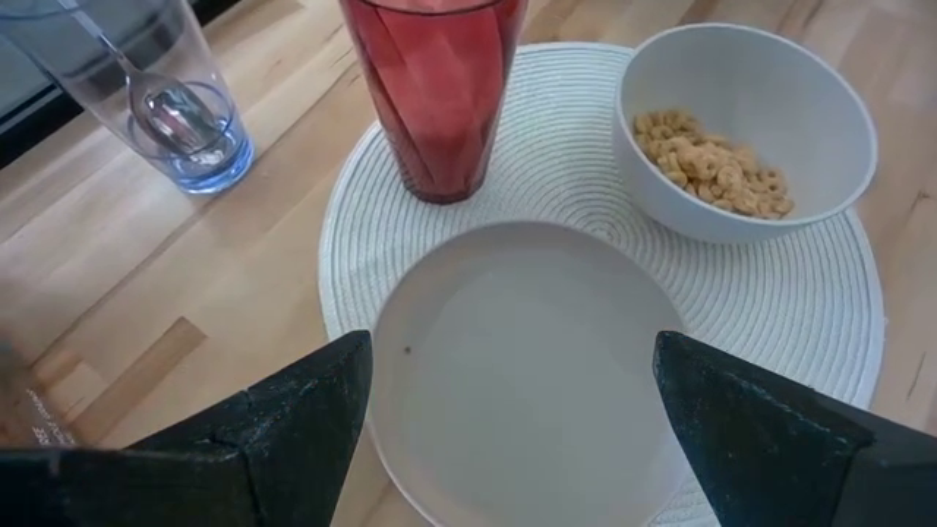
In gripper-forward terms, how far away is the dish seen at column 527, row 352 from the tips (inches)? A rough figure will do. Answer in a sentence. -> The forward offset of the dish seen at column 527, row 352 from the gripper's fingertips along the gripper's pointing direction is 6 in.
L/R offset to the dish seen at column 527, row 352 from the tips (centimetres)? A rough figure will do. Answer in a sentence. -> Taken left-right from the claw, the dish seen at column 527, row 352 is located 2 cm right.
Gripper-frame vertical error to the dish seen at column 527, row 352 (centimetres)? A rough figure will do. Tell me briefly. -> The gripper should go 9 cm down.
